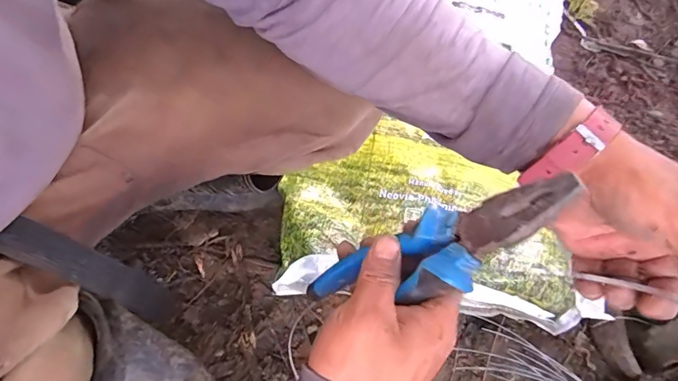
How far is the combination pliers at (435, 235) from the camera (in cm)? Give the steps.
Edge pixels: (307, 292), (580, 184)
Real span parallel to the image plane ≈ 17.8 cm
Apparent span = √((580 - 307)² + (292 - 184)²) = 294 px
Focal length ≈ 430 px
Depth = focal length × real span / apparent span = 430 × 17.8 / 294 = 26.0 cm
